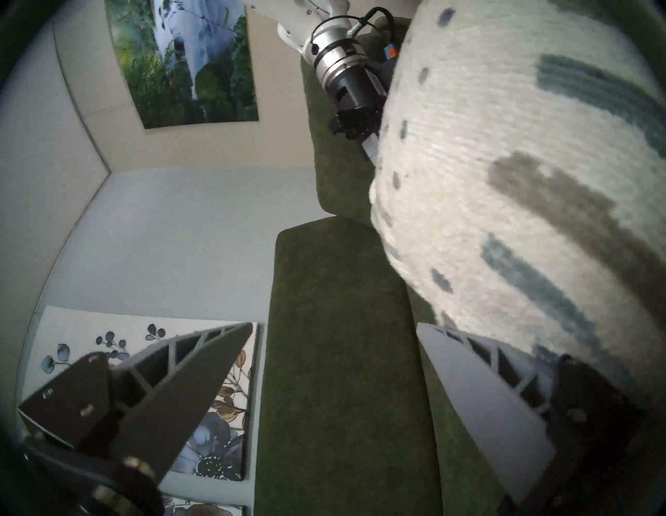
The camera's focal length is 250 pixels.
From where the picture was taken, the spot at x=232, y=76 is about 4.3 ft away.
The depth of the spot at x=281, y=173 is 5.8 ft.
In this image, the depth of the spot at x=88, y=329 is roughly 3.3 ft.
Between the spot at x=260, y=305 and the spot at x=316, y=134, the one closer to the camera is the spot at x=316, y=134.
